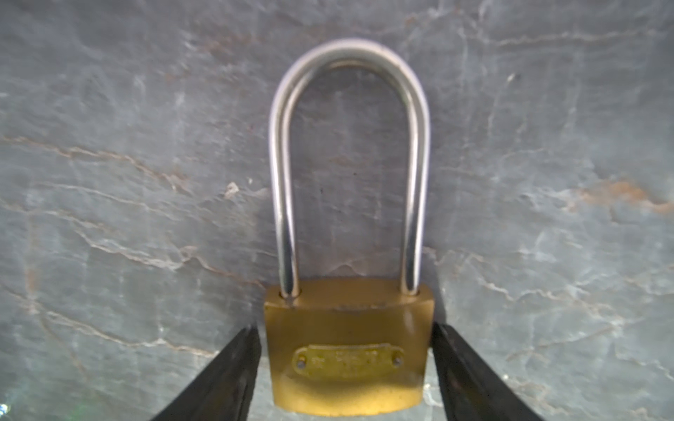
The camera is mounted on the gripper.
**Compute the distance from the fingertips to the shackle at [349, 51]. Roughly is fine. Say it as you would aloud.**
ten centimetres

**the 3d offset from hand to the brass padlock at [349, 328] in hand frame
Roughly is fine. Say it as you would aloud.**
zero centimetres right, two centimetres up, one centimetre back

